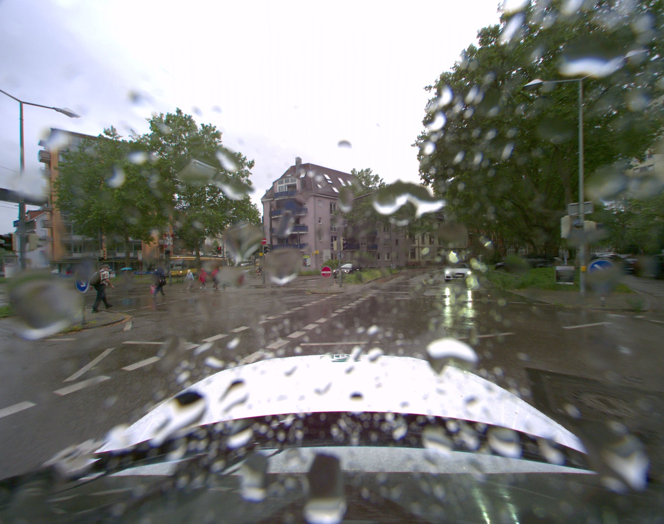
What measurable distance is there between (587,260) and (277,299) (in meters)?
10.9

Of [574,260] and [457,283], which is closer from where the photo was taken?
[574,260]

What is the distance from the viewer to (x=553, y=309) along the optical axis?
8.27 meters

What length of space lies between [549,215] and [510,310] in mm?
12503

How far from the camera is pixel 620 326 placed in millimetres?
7342

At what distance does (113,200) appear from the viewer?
18410 millimetres

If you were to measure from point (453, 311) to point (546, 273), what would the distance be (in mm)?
11846

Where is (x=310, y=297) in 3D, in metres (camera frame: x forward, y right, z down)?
(12.97, -1.35, 1.89)

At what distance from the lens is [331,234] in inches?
1594

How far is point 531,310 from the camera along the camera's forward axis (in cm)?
858

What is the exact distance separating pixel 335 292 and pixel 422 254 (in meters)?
49.0

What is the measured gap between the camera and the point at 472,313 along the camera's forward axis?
7351 mm

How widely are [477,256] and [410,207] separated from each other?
1799 inches

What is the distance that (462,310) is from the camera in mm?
7733

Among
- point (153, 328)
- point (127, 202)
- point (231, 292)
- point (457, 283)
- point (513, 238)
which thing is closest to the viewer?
point (153, 328)

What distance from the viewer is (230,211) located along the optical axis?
77.4 ft

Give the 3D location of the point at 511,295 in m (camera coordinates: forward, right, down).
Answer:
(12.84, 9.05, 1.76)

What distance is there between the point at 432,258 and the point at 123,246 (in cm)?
5970

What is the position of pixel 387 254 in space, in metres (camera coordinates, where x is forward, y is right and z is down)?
(49.91, 10.22, -1.13)

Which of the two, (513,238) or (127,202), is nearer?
(127,202)

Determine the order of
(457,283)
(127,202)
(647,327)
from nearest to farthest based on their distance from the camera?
(647,327)
(457,283)
(127,202)

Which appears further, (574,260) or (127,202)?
(127,202)

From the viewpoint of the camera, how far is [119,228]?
3266 centimetres
